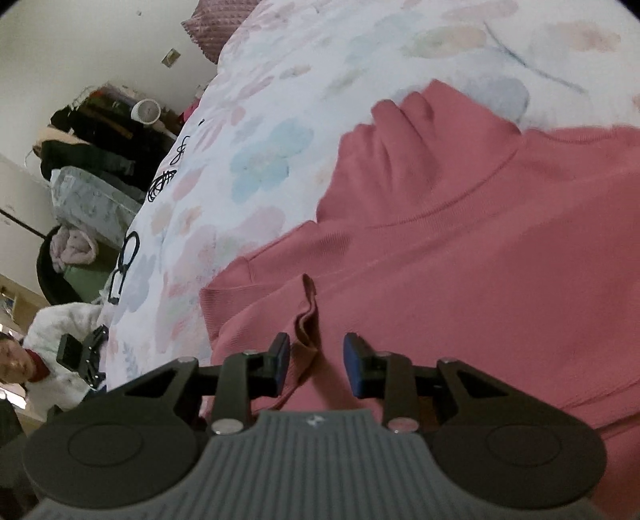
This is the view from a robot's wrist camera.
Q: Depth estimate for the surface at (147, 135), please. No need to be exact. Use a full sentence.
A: In this image, the depth of the surface at (147, 135) is roughly 76 in.
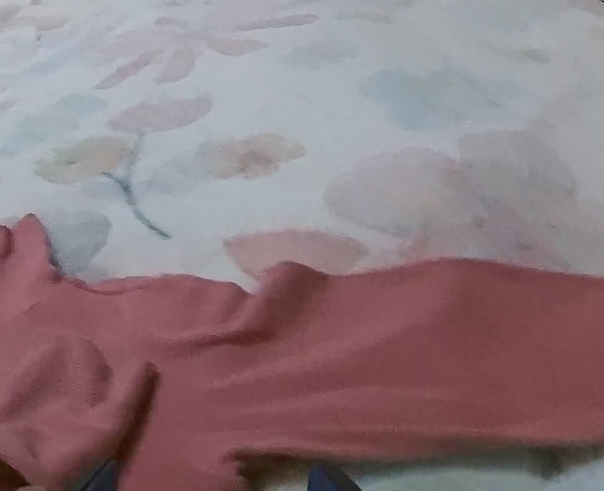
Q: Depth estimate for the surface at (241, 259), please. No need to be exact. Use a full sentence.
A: In this image, the depth of the surface at (241, 259) is roughly 13 in.
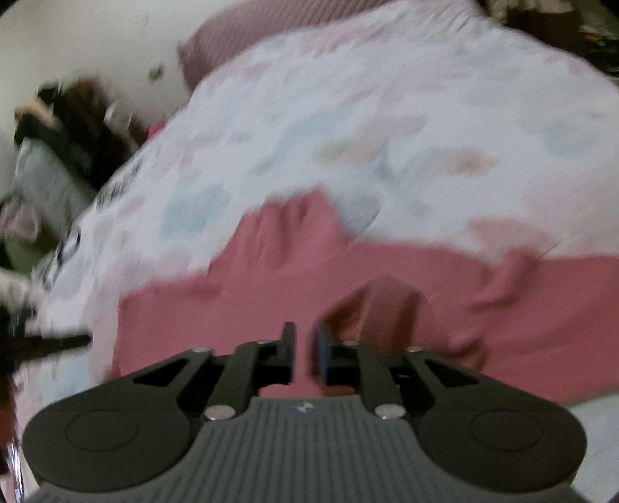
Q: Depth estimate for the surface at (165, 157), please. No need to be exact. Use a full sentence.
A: In this image, the depth of the surface at (165, 157) is roughly 32 in.
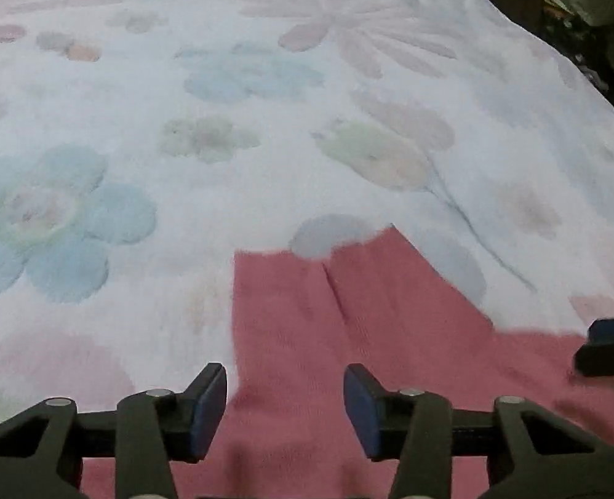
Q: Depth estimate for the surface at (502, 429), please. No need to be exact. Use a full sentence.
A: In this image, the depth of the surface at (502, 429) is roughly 3 in.
